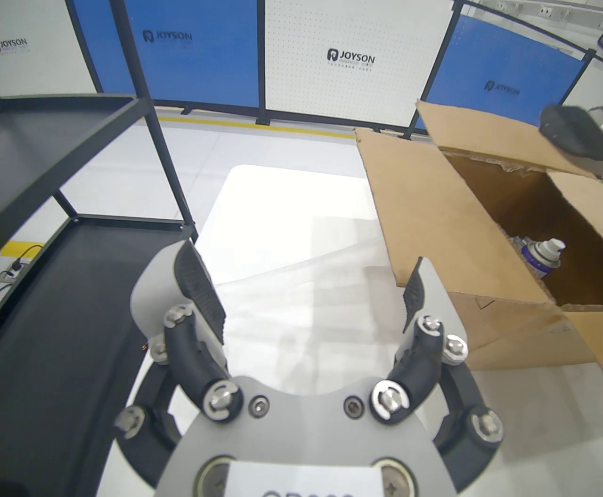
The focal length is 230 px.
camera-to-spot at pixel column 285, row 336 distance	0.271 m
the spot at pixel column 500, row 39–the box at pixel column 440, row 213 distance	2.809 m
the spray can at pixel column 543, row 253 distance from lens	0.258 m
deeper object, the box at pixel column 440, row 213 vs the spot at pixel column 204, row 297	the box at pixel column 440, row 213
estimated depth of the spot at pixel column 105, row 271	0.562 m
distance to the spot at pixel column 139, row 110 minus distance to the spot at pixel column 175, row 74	-1.468 m
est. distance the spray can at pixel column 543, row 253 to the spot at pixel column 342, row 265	0.254 m
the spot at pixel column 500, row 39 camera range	1.696 m
